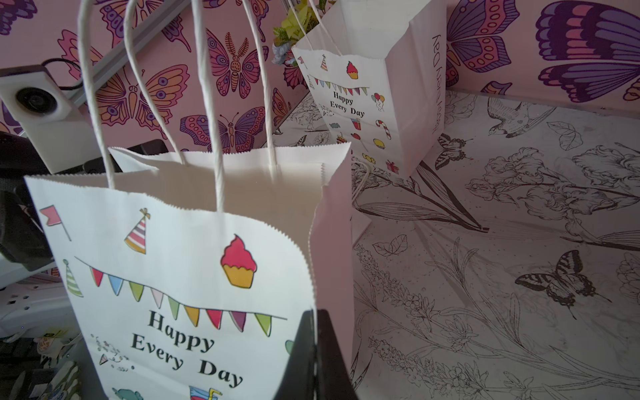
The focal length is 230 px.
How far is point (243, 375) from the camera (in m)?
0.144
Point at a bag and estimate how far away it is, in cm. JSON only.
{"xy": [192, 284], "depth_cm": 13.9}
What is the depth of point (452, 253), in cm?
38.7
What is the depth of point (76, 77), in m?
0.496
